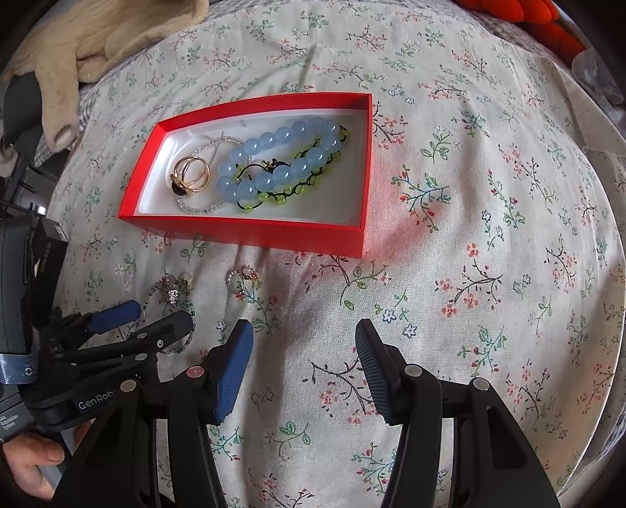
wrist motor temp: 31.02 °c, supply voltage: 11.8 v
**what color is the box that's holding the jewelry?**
the box is red on the outside with a white inside.

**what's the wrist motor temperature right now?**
the wrist motor is at 31.02 °c.

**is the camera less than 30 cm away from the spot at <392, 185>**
Yes.

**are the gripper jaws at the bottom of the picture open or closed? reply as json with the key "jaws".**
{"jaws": "open"}

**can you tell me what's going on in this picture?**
a gripper hovers over a flower-print cloth where some bracelets and rings sit in an open box, with a couple more pieces of jewelry lying outside it and another gripper reaching in from the left.

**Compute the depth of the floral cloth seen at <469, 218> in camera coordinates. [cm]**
14.4

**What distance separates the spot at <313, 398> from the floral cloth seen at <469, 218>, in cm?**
16.6

